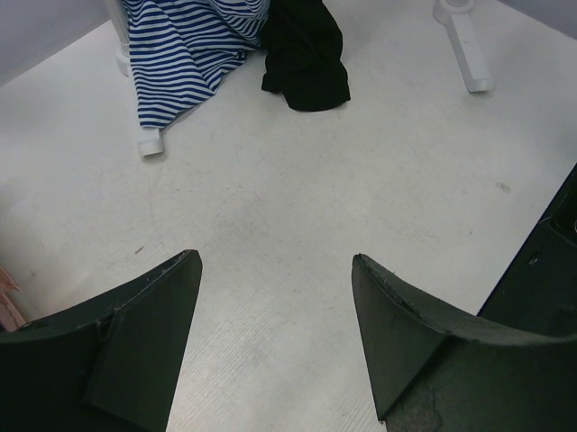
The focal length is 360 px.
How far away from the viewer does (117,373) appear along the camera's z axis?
80 millimetres

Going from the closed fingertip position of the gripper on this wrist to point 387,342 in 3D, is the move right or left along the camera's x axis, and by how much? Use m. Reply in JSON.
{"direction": "right", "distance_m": 0.033}

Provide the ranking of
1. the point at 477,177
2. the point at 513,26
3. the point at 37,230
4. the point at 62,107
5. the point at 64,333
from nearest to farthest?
the point at 64,333
the point at 37,230
the point at 477,177
the point at 62,107
the point at 513,26

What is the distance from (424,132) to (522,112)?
0.520ft

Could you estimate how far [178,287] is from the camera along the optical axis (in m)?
0.123

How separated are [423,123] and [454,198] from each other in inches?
4.77

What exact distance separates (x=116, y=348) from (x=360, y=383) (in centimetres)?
34.7

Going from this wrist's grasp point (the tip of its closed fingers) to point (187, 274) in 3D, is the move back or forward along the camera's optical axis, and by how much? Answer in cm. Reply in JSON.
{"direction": "back", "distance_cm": 1.8}

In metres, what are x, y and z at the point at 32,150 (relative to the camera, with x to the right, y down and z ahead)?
(-0.345, -0.094, 0.477)

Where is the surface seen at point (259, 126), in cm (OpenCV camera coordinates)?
(-3.9, -13.2, 49.9)

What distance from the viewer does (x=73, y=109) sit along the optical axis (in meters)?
0.503

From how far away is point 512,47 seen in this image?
0.567 metres

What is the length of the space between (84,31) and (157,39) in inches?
6.92

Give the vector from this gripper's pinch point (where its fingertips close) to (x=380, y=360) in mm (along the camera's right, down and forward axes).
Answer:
(33, 25, -44)

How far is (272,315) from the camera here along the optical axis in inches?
15.69

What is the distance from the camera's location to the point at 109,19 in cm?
57.7

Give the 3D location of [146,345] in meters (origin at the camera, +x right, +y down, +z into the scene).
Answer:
(-0.038, 0.034, 0.096)

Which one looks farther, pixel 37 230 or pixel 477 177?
pixel 477 177

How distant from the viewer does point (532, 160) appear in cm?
48.5

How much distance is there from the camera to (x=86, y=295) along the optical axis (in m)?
0.404

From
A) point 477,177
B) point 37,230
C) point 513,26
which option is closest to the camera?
point 37,230

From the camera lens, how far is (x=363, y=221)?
0.445 m

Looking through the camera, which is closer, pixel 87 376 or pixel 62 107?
pixel 87 376

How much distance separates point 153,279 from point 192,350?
306 mm

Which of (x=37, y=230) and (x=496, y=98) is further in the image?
(x=496, y=98)

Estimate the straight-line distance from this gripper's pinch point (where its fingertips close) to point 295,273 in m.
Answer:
0.273

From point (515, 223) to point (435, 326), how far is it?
17.96 inches
